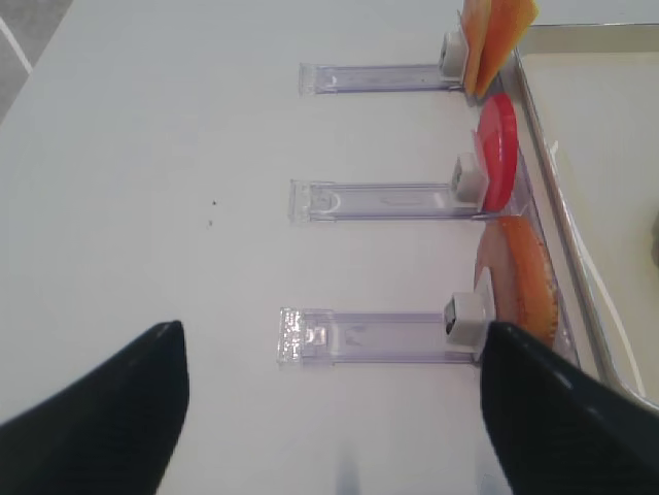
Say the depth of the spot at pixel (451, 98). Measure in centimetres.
46.3 cm
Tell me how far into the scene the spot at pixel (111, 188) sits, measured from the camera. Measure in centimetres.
41.9 cm
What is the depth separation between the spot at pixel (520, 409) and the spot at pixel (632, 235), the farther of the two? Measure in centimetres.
26.1 cm
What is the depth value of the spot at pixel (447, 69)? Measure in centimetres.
46.7 cm
